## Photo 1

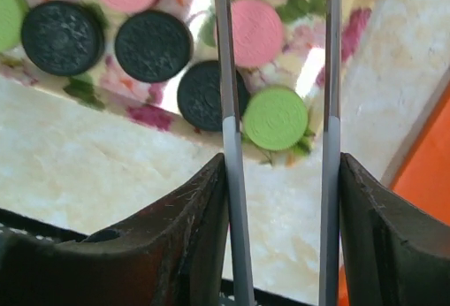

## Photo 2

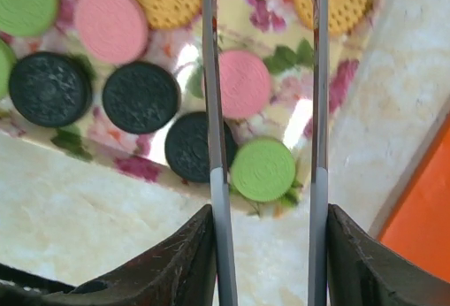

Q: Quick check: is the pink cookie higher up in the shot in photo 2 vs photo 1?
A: No.
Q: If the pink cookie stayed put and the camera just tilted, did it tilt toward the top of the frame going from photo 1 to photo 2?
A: Yes.
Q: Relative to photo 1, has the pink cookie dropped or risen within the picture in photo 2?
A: Dropped.
